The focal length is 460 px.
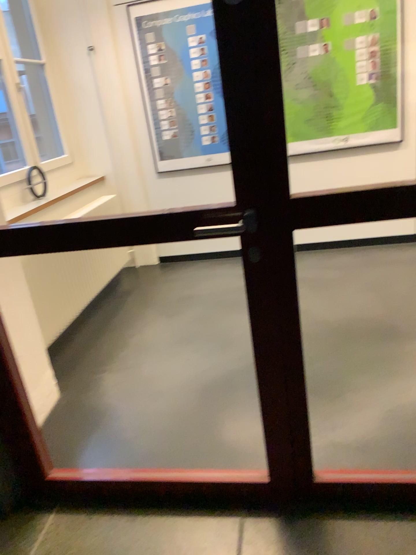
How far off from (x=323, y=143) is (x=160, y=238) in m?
2.73

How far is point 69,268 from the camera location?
3152 millimetres

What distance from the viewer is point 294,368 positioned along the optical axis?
145 cm

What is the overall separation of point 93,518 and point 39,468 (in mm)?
279

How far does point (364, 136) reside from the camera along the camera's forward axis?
363cm

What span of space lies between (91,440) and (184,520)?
2.20ft

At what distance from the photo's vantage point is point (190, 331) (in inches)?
118

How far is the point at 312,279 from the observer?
138 inches

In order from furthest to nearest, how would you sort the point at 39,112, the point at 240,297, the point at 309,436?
the point at 39,112, the point at 240,297, the point at 309,436

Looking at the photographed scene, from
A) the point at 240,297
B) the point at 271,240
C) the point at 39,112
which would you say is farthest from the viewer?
the point at 39,112

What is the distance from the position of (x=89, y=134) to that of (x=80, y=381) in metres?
2.25

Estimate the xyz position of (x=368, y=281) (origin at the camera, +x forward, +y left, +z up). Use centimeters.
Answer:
(335, -118, -8)

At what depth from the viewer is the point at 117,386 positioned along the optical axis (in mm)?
2506

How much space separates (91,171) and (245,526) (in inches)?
127

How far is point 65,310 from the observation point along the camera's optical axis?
3.13 meters

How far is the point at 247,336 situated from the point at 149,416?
2.76ft

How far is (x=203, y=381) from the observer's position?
2.44 meters

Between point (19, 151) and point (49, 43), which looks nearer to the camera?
point (49, 43)

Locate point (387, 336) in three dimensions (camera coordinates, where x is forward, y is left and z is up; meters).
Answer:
(2.62, -1.03, -0.37)

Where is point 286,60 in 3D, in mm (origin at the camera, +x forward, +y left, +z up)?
(3506, -602, 1606)

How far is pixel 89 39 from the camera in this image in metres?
3.66

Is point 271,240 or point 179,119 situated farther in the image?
point 179,119

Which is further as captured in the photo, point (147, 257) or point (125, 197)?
point (147, 257)
